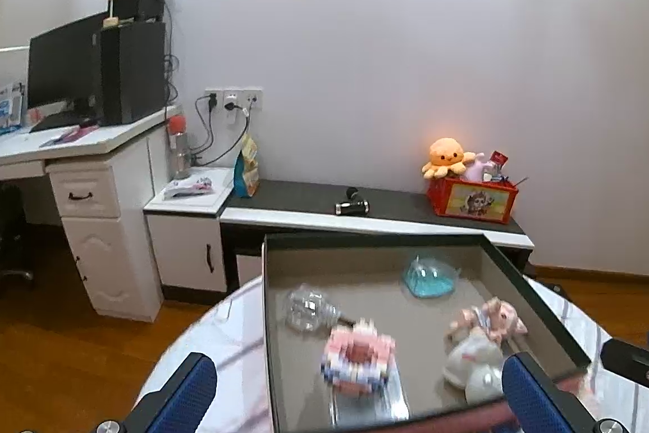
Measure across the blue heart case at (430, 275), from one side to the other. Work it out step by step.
Real size ≈ 5.0 cm
Opposite edges: (425, 299), (435, 258)
Size in pixels = √((435 - 425)² + (299 - 258)²) = 42 px
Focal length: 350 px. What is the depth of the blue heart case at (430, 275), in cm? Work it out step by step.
Distance = focal length × real size / size in pixels = 350 × 5.0 / 42 = 41.7 cm
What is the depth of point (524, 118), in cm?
131.5
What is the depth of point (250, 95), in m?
1.238
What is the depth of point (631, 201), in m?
1.531
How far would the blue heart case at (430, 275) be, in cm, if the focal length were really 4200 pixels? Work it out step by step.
Distance = focal length × real size / size in pixels = 4200 × 5.0 / 42 = 500.0 cm
